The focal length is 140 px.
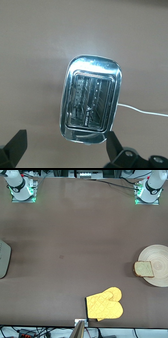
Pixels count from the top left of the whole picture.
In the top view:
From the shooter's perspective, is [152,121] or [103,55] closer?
[103,55]

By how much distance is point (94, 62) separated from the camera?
0.362 metres

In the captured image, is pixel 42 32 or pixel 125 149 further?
pixel 42 32

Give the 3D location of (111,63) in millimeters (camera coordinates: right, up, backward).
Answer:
(72, 55, -365)

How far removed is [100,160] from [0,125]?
0.457 meters

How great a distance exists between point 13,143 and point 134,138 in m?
0.586

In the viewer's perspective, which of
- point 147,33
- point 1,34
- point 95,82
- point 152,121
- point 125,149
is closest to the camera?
point 125,149

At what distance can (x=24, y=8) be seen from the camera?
49.9 cm

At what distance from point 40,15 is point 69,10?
0.369ft

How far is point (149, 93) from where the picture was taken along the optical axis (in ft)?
1.889

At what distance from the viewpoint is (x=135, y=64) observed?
0.557 metres

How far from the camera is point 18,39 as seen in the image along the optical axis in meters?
0.511

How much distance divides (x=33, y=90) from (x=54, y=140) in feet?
0.758

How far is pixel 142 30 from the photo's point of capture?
21.34 inches

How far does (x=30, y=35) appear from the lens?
51.3cm

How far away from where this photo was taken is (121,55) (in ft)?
1.798

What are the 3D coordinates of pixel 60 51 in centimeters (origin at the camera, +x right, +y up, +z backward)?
(-9.2, 12.9, -52.9)
